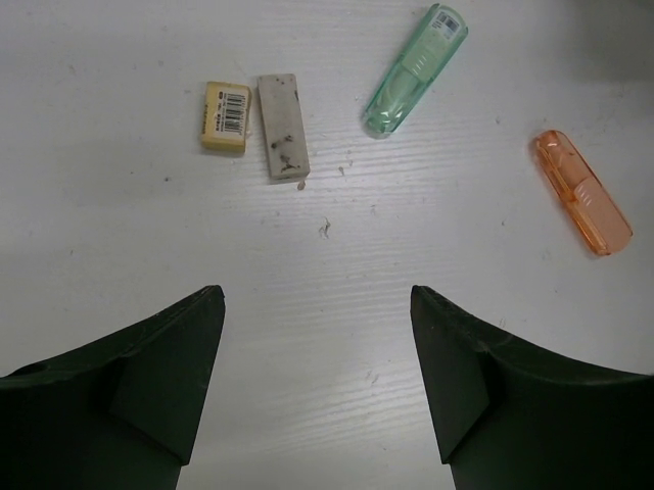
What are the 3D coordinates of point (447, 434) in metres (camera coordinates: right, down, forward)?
(0.031, 0.048, 0.104)

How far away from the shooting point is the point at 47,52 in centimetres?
20.2

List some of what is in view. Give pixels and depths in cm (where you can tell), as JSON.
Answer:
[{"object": "clear orange case", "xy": [580, 192]}, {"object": "clear green case", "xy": [415, 72]}, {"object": "yellow eraser", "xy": [226, 116], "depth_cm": 20.3}, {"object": "dirty white eraser", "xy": [283, 126], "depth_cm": 21.0}]

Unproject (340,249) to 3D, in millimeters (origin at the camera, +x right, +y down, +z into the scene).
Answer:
(6, -1, 223)

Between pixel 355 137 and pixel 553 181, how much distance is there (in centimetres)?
12.6

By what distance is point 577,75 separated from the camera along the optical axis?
0.257 m

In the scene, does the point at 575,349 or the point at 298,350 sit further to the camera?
the point at 575,349

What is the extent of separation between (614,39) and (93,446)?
0.349 m

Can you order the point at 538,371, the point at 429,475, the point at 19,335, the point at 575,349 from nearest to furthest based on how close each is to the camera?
the point at 538,371, the point at 19,335, the point at 429,475, the point at 575,349

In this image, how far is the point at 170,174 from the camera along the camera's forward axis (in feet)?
0.685

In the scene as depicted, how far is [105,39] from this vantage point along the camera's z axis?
20.7 centimetres

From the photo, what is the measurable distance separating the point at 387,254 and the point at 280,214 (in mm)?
64

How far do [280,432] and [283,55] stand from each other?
0.677 feet

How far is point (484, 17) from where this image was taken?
248 millimetres

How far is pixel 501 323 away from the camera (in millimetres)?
237

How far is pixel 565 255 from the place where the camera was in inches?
9.74

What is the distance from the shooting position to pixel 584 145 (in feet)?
0.836

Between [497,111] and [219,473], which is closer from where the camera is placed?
[219,473]
